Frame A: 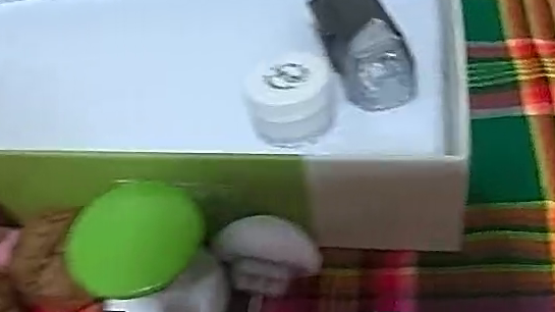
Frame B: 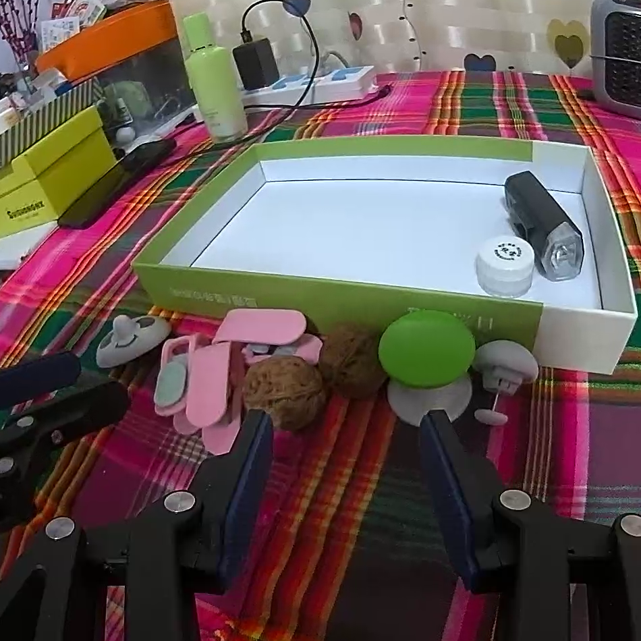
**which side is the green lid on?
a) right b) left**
a

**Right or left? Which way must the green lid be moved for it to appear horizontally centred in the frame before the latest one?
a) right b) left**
a

